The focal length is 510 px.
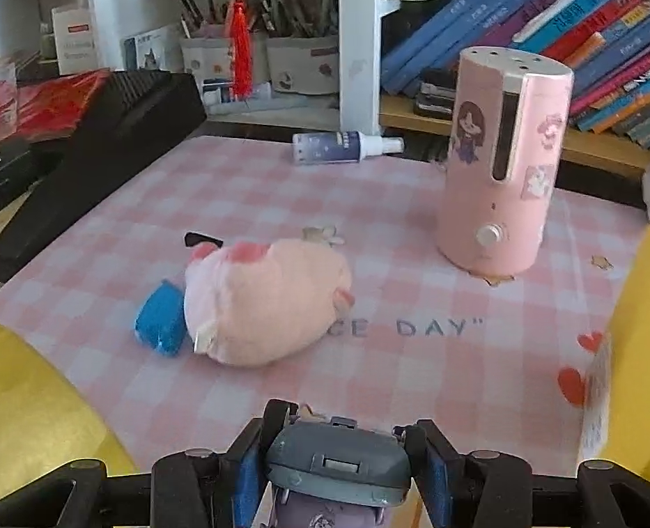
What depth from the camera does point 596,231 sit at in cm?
45.9

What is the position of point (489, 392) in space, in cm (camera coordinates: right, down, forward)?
(10.1, 7.8, 30.2)

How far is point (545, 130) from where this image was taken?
32.7 centimetres

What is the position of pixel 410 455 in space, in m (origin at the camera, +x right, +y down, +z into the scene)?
(0.019, 0.043, 0.112)

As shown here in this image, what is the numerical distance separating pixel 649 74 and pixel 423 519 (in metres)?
0.55

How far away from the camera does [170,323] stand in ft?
1.07

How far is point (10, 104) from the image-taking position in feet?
2.01

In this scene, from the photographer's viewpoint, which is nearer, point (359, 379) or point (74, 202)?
point (359, 379)

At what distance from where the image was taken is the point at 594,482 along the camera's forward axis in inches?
2.96

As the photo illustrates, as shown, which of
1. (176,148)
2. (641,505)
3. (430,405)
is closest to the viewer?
(641,505)

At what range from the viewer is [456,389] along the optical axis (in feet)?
1.00

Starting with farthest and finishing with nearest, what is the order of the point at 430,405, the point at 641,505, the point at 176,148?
the point at 176,148, the point at 430,405, the point at 641,505

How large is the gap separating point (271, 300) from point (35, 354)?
0.16 meters

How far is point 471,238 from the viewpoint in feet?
1.27

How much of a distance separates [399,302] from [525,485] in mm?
297

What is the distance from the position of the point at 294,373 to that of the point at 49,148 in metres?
0.41

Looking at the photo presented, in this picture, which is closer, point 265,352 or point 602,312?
point 265,352

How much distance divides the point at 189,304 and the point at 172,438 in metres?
0.08

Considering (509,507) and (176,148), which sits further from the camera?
(176,148)

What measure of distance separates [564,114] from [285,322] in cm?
23.8

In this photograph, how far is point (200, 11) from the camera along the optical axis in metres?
0.78

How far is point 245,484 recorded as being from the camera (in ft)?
0.31

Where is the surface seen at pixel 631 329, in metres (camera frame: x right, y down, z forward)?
(0.154, 0.030, 0.229)
